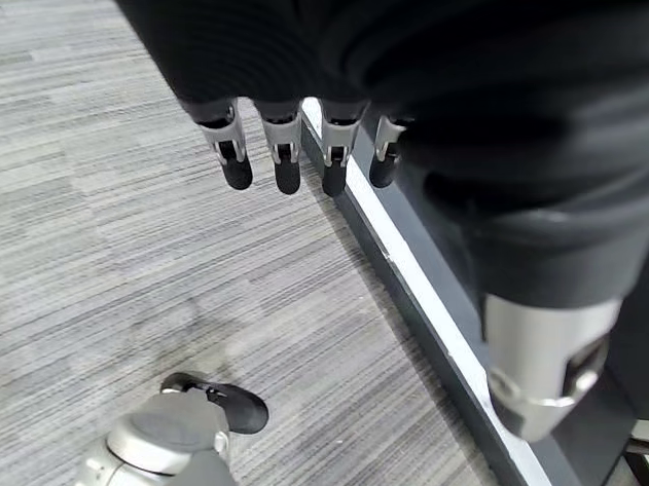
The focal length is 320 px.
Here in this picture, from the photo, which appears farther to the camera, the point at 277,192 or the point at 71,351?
the point at 277,192

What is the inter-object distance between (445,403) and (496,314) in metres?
0.732

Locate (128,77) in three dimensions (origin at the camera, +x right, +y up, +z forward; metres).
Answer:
(-0.413, 0.347, 0.707)

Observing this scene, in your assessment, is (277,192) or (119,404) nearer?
(119,404)

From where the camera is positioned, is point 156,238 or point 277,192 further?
point 277,192

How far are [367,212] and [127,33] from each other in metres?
0.675

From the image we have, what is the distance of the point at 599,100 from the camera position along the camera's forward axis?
34 millimetres

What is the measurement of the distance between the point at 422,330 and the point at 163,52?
1.982 feet

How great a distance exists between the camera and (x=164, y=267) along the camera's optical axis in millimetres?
589

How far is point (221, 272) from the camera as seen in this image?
24.32 inches

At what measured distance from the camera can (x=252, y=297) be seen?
0.618m

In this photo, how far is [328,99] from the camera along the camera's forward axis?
94 mm

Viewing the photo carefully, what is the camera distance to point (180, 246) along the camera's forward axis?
2.008ft

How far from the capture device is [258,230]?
0.673 m

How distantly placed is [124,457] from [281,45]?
0.971ft

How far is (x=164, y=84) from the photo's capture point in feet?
2.387

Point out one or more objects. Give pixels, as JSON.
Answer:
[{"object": "grey striped floor", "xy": [117, 233]}]

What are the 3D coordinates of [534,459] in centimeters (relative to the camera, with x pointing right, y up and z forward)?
(36.6, -37.9, 53.3)
